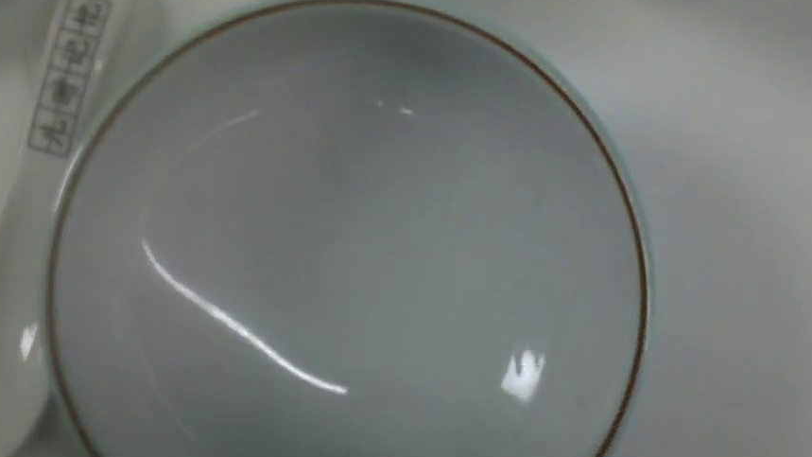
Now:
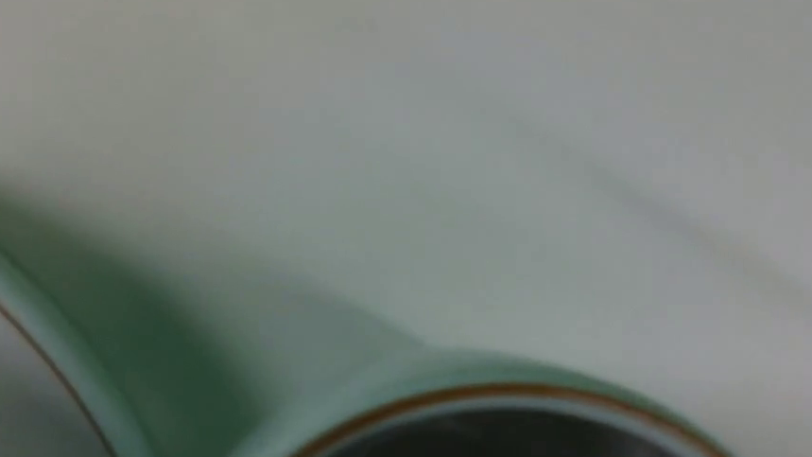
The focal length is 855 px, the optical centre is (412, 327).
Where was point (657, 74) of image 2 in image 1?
out of view
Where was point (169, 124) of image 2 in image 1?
out of view
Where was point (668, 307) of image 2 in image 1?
out of view
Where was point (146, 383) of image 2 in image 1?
out of view
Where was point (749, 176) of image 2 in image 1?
out of view
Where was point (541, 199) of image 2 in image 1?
out of view
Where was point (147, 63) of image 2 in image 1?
out of view
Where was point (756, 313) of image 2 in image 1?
out of view
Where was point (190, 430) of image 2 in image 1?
out of view
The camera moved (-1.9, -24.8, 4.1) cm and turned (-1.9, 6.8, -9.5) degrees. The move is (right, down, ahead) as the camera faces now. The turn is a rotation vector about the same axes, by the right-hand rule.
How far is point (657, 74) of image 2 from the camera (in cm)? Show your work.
Same point in image 1: out of view, so can't triangulate
Estimated depth ≈ 16.4 cm
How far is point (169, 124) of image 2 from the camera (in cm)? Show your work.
Same point in image 1: out of view, so can't triangulate
Estimated depth ≈ 15.3 cm
